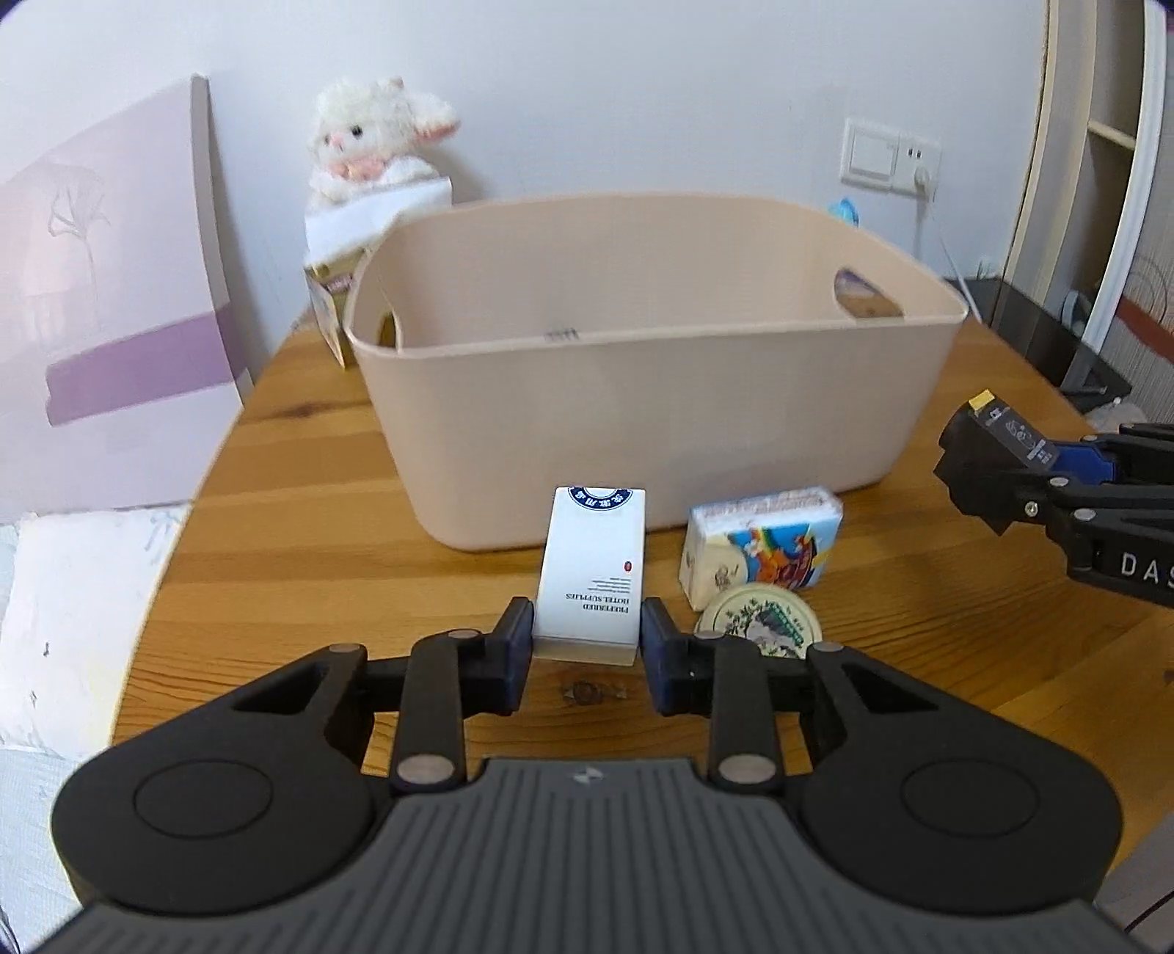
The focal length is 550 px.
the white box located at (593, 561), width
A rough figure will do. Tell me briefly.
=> Close to 28 mm.
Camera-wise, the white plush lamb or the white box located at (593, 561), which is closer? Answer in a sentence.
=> The white box sits closer.
